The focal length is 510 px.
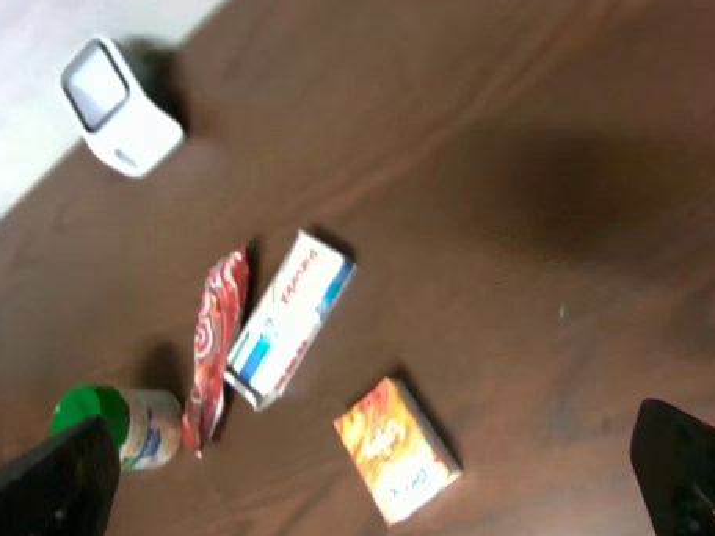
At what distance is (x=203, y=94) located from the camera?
0.545 meters

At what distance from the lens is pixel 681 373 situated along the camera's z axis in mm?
269

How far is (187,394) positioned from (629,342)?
35.0 cm

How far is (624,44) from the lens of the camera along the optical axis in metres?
0.329

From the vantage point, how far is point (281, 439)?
38.8 cm

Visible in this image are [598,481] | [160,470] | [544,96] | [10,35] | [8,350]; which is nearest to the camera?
[598,481]

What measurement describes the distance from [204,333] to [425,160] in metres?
0.220

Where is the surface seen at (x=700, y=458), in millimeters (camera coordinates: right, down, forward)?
(52, 29, 76)

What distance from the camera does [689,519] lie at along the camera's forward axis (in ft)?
0.270

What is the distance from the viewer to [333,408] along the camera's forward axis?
0.371 metres

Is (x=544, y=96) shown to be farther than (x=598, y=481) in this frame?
Yes

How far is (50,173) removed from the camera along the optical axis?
26.36 inches

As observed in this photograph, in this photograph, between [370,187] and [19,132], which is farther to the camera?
[19,132]

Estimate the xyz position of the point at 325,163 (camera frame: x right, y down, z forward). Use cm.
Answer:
(-2.7, -8.8, 43.2)

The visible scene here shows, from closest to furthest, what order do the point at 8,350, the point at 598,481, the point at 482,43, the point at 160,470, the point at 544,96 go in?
the point at 598,481, the point at 544,96, the point at 482,43, the point at 160,470, the point at 8,350

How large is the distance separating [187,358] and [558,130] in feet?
1.166

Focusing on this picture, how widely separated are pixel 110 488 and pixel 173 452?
37.3 centimetres

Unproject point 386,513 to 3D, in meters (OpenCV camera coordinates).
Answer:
(0.018, 0.149, 0.307)

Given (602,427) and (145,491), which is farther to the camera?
(145,491)

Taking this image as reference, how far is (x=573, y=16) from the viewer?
35.3 centimetres

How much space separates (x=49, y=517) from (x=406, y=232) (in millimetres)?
319

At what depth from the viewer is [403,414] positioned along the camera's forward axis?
313mm

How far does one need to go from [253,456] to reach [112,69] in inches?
15.76
